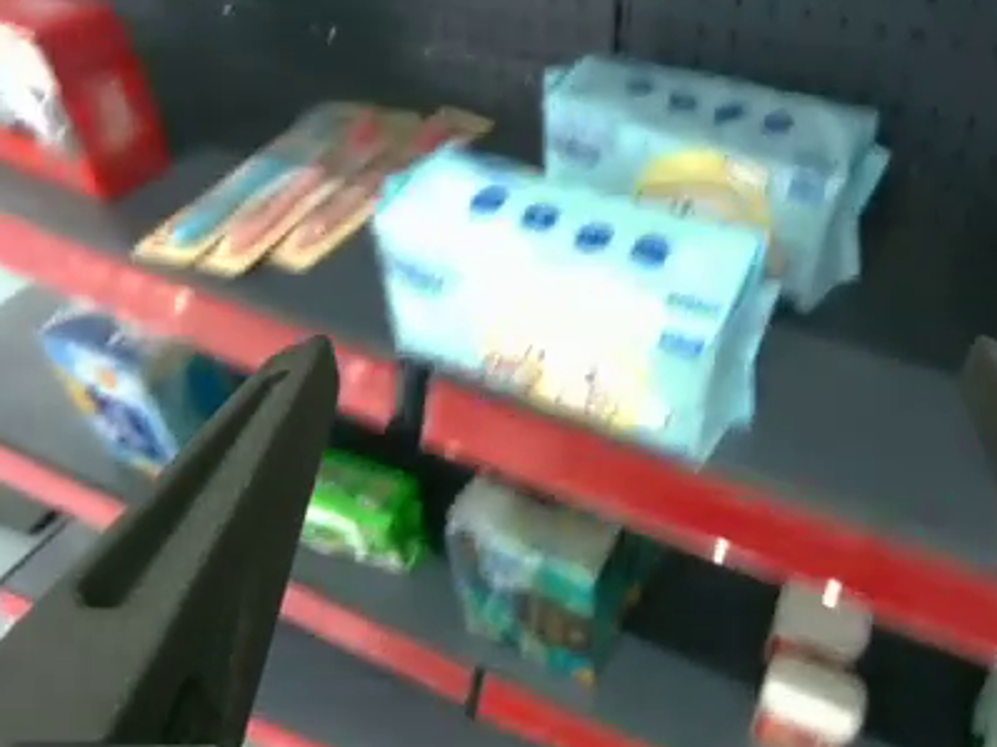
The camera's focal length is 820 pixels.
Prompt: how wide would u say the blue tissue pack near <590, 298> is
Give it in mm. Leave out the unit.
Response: 119

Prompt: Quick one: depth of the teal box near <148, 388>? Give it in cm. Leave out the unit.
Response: 76.0

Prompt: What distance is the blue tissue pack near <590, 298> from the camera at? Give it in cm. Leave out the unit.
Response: 39.8

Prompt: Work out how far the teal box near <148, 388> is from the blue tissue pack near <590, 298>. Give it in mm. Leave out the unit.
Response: 551

